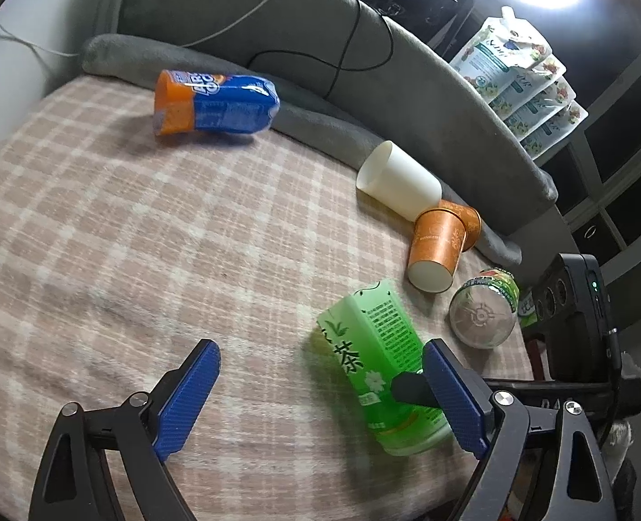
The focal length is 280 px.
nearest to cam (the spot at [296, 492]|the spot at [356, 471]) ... the spot at [296, 492]
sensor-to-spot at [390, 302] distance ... 17.3 cm
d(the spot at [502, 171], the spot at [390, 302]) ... 38.6 cm
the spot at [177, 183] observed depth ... 20.2 cm
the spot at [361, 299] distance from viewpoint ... 16.8 cm
